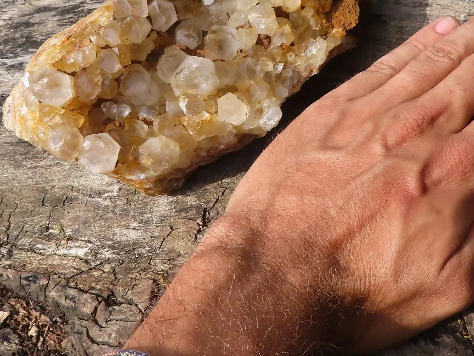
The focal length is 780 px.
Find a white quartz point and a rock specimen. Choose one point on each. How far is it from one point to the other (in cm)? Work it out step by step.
White quartz point: pixel (195, 77), depth ≈ 35.9 cm
Rock specimen: pixel (196, 47), depth ≈ 37.8 cm
Offset across the image ≈ 1.5 cm
Depth offset = 37.8 - 35.9 = 1.9 cm
Distance = √(offset across the image² + depth offset²) = √(1.5² + 1.9²) = 2.4 cm
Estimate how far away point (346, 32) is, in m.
0.40
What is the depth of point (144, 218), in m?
0.38
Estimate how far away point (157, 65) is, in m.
0.37
